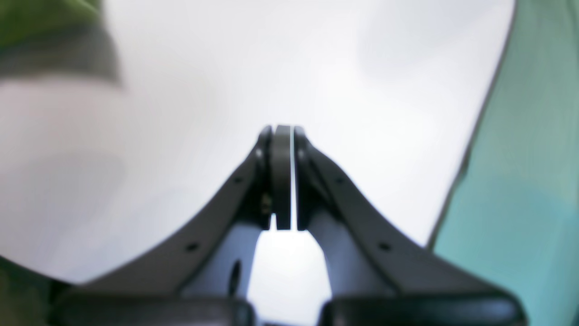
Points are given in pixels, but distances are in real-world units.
Quick check: how far is the spot at pixel (482, 67) from the spot at pixel (4, 120)?
around 43.7 centimeters
How much deeper does the spot at pixel (482, 67) sit in the image than the spot at pixel (4, 120)?
around 13.4 centimeters
how far the spot at pixel (201, 97) from the spot at pixel (84, 188)
around 10.2 centimeters
Which one's further back, the spot at pixel (536, 150) or the spot at pixel (198, 120)?
the spot at pixel (536, 150)
What's the z-distance of the spot at pixel (84, 188) from the camera?
around 16.8 centimeters
Find the distance between the spot at pixel (426, 191) and the camera.
around 26.3 centimeters
Work out how far the spot at pixel (201, 97) is from the camera's viewpoint.
around 19.0 centimeters
